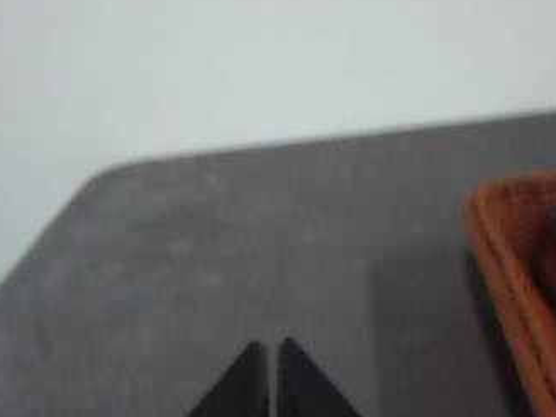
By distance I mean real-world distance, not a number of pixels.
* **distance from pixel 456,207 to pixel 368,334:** 17.8 centimeters
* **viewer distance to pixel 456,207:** 58.1 centimeters
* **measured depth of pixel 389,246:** 53.9 centimeters
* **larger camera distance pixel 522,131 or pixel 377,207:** Pixel 522,131
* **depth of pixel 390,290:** 48.4 centimeters
